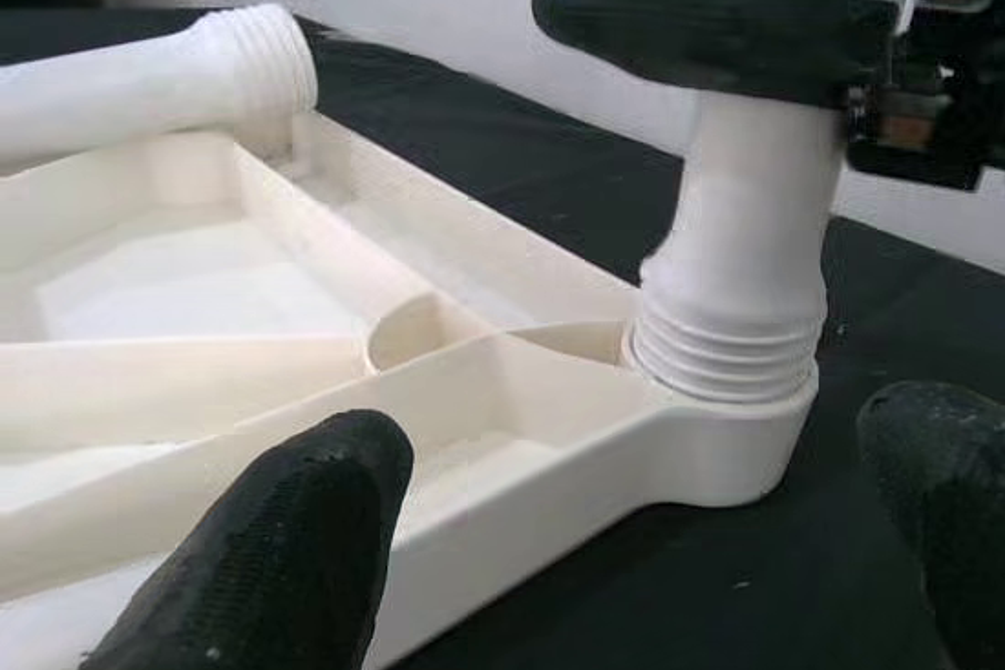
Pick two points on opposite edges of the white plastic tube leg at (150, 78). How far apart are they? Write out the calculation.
Actual size ≈ 4.1 cm
Edge pixels: (144, 42), (160, 132)
Apparent size = √((160 - 144)² + (132 - 42)²) = 91 px
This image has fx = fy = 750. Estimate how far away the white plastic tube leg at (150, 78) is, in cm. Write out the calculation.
Distance from the camera = focal length · actual size / apparent size = 750 · 4.1 / 91 = 33.8 cm
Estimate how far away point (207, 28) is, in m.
0.352
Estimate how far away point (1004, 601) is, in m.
0.071
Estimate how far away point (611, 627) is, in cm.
19.4
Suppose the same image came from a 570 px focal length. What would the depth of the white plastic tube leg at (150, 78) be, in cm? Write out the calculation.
Distance from the camera = focal length · actual size / apparent size = 570 · 4.1 / 91 = 25.7 cm
